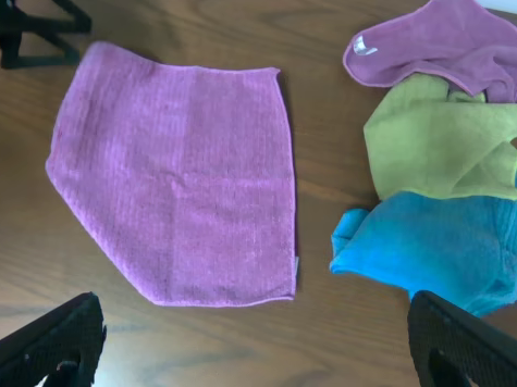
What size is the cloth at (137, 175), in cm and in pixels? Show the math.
Real size ≈ 28.2 cm
Endpoints: (48, 175), (293, 175)
Size in the image = 293 - 48 = 245 px
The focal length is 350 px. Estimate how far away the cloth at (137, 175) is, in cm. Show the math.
Depth = focal length * real size / size in the image = 350 * 28.2 / 245 = 40.3 cm
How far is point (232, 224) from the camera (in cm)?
40.5
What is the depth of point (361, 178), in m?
0.429
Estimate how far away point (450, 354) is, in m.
0.074
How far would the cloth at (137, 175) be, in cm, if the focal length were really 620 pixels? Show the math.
Depth = focal length * real size / size in the image = 620 * 28.2 / 245 = 71.4 cm
